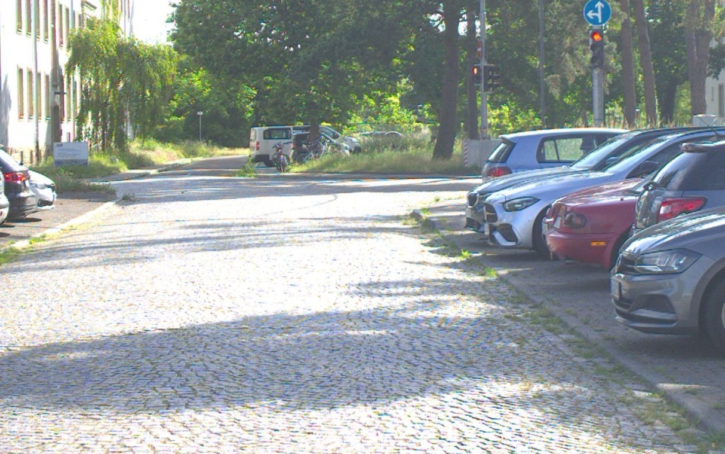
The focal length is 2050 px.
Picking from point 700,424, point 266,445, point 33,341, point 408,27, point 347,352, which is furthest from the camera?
point 408,27

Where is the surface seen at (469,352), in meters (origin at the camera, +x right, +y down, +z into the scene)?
(0.73, 0.85, 14.07)

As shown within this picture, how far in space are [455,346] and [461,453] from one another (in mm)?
4618

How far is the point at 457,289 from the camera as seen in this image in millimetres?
19756

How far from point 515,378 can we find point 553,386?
313 millimetres

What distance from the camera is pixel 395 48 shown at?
73.9 metres

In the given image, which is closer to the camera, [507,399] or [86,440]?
[86,440]

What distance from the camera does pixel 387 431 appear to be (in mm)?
10350

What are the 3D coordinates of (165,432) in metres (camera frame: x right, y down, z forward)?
(-0.99, 1.02, 10.22)

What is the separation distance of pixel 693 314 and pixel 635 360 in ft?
1.88

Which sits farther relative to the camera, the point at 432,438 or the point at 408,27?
the point at 408,27

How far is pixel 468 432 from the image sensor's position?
10.3 metres

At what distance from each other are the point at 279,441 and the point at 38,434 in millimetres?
1258

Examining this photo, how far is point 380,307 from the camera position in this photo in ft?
57.5

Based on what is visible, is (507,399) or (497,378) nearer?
(507,399)

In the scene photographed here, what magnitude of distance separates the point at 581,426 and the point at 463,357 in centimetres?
294

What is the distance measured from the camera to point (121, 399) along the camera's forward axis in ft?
37.5

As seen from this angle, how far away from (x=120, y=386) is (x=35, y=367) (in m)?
1.33

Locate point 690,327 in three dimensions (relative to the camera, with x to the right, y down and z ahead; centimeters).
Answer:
(217, 66, 1363)

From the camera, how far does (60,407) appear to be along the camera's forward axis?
36.6 feet

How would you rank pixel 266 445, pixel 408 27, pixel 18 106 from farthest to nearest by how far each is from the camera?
pixel 18 106, pixel 408 27, pixel 266 445

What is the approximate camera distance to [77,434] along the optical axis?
10.3 m

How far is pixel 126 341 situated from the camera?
48.2ft
